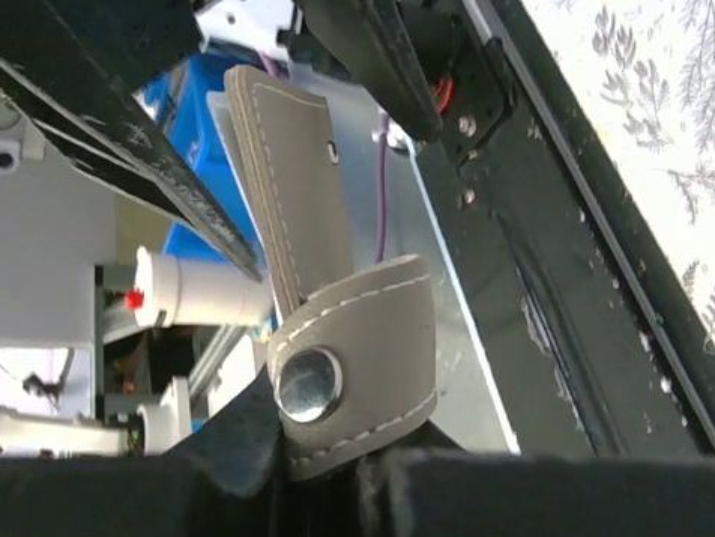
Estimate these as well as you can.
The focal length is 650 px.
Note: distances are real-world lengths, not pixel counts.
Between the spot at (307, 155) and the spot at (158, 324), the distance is 69.8 centimetres.
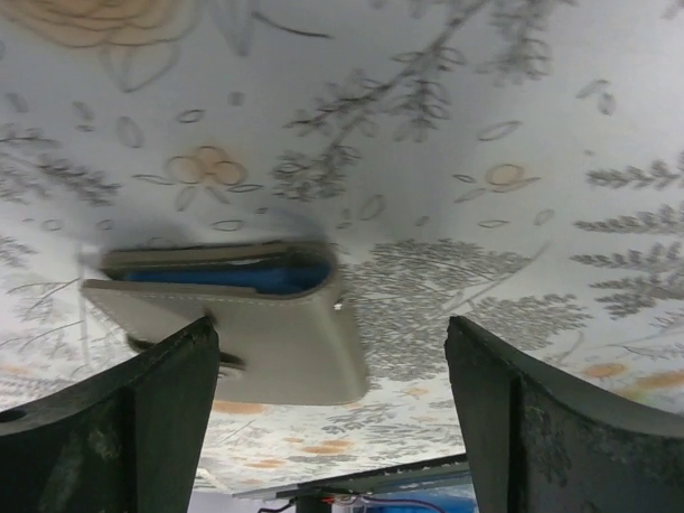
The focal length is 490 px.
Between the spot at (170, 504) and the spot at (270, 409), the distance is 20.9 centimetres.
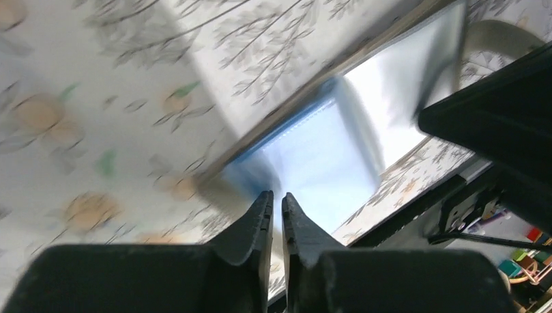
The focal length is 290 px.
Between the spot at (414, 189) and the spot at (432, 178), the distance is 2.0 centimetres.
